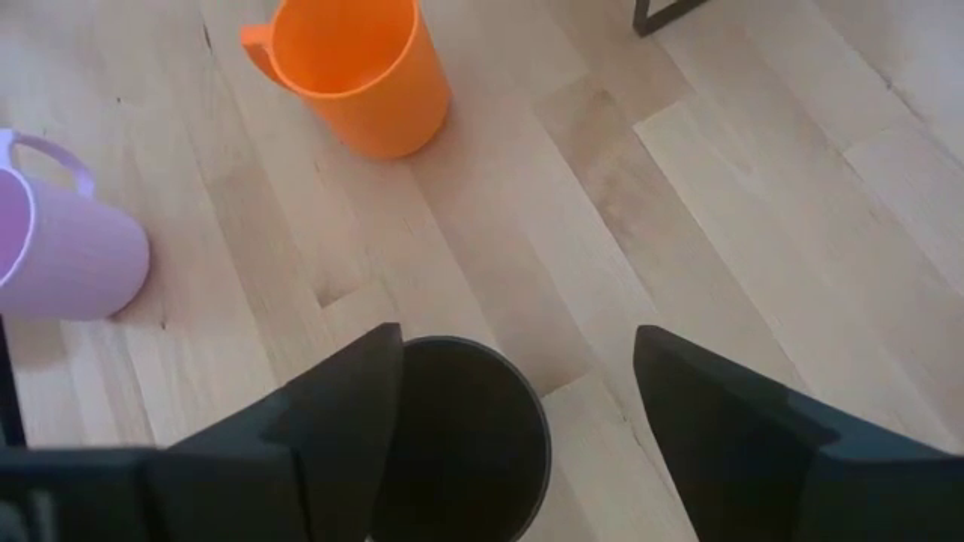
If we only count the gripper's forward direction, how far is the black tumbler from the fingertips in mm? 55
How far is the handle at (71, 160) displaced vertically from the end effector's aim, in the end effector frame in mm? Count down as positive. -9
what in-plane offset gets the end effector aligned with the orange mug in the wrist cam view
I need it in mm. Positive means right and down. [-98, -78]
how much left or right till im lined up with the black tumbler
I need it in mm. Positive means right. -20
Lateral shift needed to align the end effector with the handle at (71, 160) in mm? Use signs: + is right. -296
